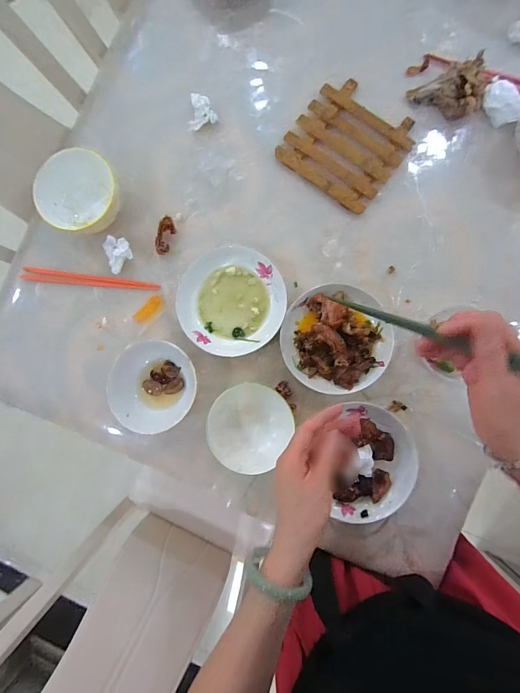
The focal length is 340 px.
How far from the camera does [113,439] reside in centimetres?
55.8

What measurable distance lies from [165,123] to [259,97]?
170mm

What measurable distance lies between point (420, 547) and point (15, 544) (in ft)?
5.182

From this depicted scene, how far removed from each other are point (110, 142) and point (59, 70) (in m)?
0.226

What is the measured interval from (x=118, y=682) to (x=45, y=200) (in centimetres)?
74.4

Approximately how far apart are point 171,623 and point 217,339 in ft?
1.702

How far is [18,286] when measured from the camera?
58.2cm

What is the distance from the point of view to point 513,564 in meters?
1.116

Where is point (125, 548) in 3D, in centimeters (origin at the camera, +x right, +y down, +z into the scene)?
(-27.9, 41.9, 70.1)

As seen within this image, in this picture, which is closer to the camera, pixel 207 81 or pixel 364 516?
pixel 364 516

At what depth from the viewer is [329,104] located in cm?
55.2

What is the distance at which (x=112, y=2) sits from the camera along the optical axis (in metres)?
0.637

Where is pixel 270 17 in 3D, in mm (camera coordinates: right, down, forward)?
(19, -577, 592)

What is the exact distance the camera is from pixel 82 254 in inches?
22.35

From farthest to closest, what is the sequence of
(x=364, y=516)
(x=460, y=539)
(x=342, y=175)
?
(x=460, y=539), (x=342, y=175), (x=364, y=516)

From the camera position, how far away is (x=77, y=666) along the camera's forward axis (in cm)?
50.9

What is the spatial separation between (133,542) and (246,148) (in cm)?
81.2

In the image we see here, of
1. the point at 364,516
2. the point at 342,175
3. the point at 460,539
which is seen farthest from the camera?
the point at 460,539

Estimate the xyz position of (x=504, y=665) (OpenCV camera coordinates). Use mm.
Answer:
(236, 307, 325)

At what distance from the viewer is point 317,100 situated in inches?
21.81

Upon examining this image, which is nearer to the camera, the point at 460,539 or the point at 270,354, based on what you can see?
the point at 270,354

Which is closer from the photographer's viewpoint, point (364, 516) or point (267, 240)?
point (364, 516)

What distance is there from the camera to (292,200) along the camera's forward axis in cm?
55.3
